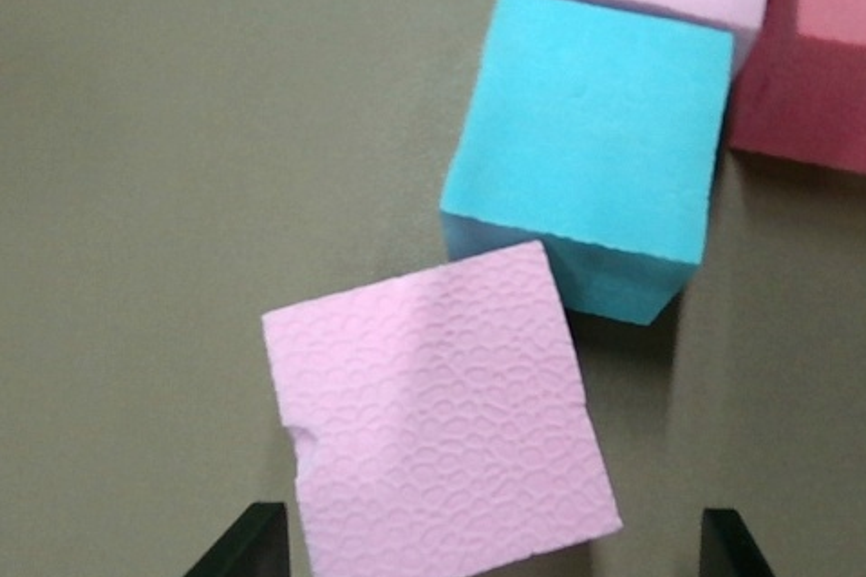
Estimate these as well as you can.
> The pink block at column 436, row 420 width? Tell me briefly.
The estimated width of the pink block at column 436, row 420 is 0.056 meters.
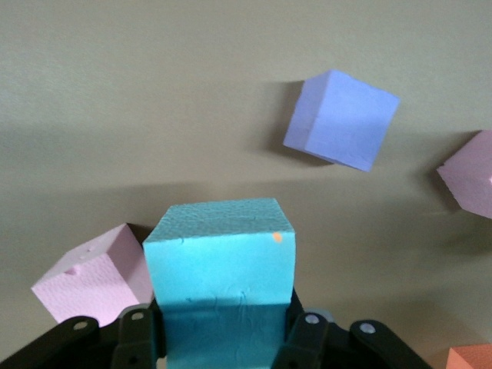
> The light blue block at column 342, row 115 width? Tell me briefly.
The estimated width of the light blue block at column 342, row 115 is 0.080 meters.
